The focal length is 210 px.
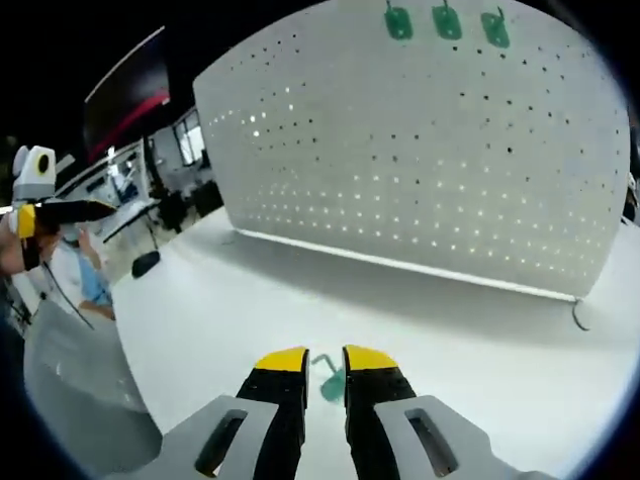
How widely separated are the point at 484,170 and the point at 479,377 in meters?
0.207

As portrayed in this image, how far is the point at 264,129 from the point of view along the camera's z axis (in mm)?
282

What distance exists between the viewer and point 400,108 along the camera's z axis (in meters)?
0.180

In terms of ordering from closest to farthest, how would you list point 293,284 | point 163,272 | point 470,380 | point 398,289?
point 470,380 → point 398,289 → point 293,284 → point 163,272

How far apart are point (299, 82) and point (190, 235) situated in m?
0.502

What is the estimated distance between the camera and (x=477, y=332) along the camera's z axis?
170 millimetres

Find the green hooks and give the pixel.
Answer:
(442, 22)

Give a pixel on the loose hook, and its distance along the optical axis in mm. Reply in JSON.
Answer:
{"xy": [329, 383], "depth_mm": 166}

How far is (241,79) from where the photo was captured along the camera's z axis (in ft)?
0.808

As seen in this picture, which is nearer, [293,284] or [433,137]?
[433,137]

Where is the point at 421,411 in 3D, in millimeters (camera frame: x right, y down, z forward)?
(33, 56, 47)

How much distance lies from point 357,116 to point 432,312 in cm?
23.9

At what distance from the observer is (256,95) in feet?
0.831

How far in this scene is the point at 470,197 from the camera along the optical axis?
18.7 cm

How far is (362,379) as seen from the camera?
73mm

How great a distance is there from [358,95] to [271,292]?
10.85 inches

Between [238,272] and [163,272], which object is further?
[163,272]

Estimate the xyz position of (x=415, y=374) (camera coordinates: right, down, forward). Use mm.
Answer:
(88, 125, 156)

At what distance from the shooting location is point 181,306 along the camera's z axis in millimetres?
286
